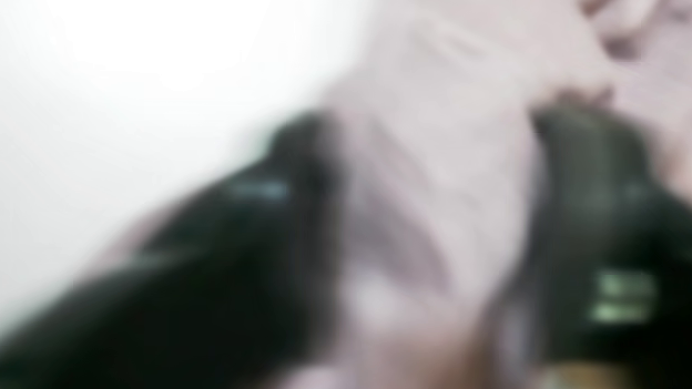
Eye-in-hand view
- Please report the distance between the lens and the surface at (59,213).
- 0.126 meters
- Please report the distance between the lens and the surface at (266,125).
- 0.126 meters
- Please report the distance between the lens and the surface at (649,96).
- 0.109 meters
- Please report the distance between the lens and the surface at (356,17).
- 0.127 meters
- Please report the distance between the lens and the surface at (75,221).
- 0.126 meters
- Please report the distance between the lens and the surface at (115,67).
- 0.126 meters
